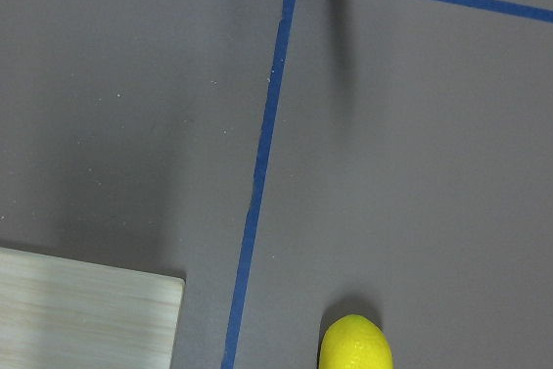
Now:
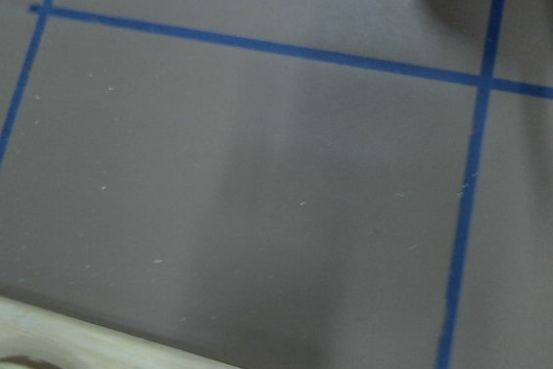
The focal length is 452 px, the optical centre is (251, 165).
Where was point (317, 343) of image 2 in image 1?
[137, 227]
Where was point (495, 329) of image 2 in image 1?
[298, 201]
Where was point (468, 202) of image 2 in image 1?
[276, 86]
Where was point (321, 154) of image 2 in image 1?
[135, 43]
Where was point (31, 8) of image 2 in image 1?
out of view
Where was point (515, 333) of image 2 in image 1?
[314, 203]
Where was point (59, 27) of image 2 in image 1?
out of view
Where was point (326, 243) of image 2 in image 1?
[143, 133]
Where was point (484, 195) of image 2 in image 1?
[291, 79]
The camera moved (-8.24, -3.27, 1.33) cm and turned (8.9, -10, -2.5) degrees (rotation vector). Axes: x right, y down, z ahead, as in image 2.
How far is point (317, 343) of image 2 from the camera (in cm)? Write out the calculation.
Match in image 1: (137, 227)
Lens distortion: small
Without the rotation = (137, 227) rotated by (-8.9, 10, 2.5) degrees = (212, 294)
Shift in x = 212 − 317 = -105 px
Pixels from centre = 212 − 251 = -39 px
Depth = (focal length × move right − pixels from centre × move ahead) ÷ shift = (452 × (-8.24) − (-39) × 1.33) ÷ (-105) = (-3724.48 − (-51.87)) ÷ (-105) = -3672.61 ÷ (-105) = 35.0 cm
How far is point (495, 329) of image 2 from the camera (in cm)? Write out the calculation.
Match in image 1: (298, 201)
Lens distortion: small
Without the rotation = (298, 201) rotated by (-8.9, 10, 2.5) degrees = (379, 280)
Shift in x = 379 − 495 = -116 px
Pixels from centre = 379 − 251 = 128 px
Depth = (focal length × move right − pixels from centre × move ahead) ÷ shift = (452 × (-8.24) − 128 × 1.33) ÷ (-116) = (-3724.48 − 170.24) ÷ (-116) = -3894.72 ÷ (-116) = 33.6 cm
